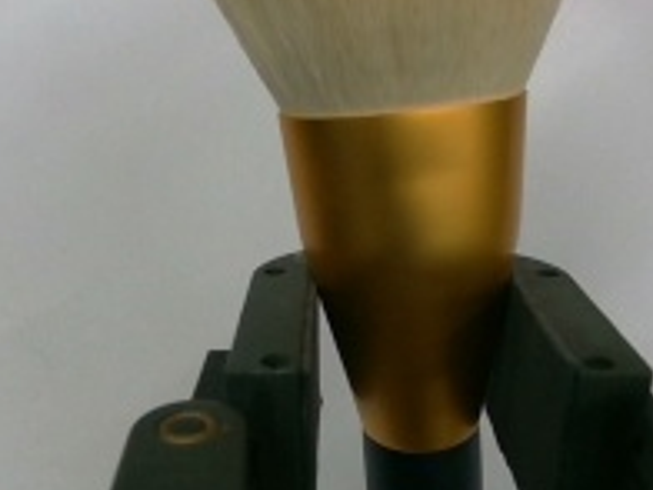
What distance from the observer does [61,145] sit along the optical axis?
19.2 cm

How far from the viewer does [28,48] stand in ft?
0.66

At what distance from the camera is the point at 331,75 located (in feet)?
0.23

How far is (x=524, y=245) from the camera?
177 mm

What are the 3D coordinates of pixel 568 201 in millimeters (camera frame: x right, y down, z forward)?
(60, -11, 179)

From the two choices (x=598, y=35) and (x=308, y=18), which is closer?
(x=308, y=18)

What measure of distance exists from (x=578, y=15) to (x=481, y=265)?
14.2cm

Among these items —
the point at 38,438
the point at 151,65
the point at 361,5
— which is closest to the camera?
the point at 361,5

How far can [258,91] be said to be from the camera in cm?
19.3

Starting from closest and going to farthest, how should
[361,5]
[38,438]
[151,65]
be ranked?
[361,5]
[38,438]
[151,65]

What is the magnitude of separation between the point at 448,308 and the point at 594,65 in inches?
5.37

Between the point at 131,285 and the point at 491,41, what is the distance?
130 millimetres

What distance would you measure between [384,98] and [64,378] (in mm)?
131

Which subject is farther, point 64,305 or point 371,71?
point 64,305

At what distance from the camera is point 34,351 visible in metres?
0.17

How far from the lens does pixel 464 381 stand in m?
0.09

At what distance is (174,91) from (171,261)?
4.7cm

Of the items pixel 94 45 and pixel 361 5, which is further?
pixel 94 45

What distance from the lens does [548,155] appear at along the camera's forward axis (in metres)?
0.18

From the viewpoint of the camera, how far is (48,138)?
0.19 meters

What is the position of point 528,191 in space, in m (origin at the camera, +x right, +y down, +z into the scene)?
(0.051, -0.013, 0.181)

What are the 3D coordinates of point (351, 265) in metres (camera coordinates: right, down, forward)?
(0.003, 0.002, 0.079)
